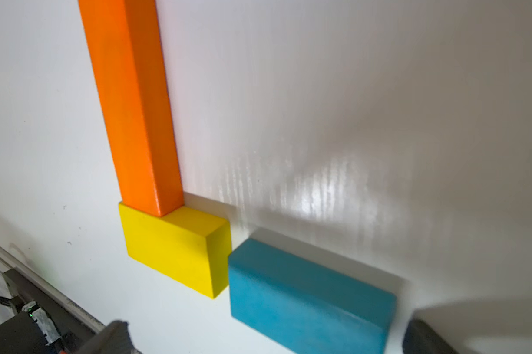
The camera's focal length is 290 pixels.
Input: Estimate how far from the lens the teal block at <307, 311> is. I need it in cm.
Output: ~9.6 cm
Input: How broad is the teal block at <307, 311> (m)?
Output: ~0.030 m
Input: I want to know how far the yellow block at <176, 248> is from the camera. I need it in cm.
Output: ~12.8 cm
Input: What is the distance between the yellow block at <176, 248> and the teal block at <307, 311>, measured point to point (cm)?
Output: ~6.3 cm
